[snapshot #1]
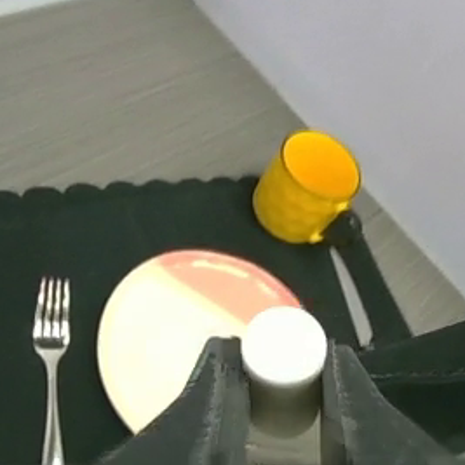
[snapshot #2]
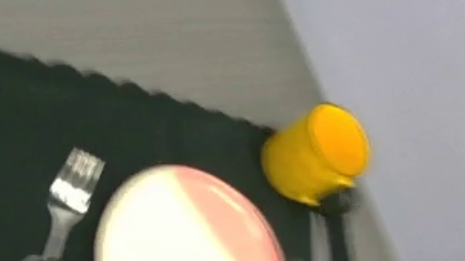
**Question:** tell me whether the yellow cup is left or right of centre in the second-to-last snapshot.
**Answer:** Right.

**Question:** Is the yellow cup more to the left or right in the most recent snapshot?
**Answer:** Right.

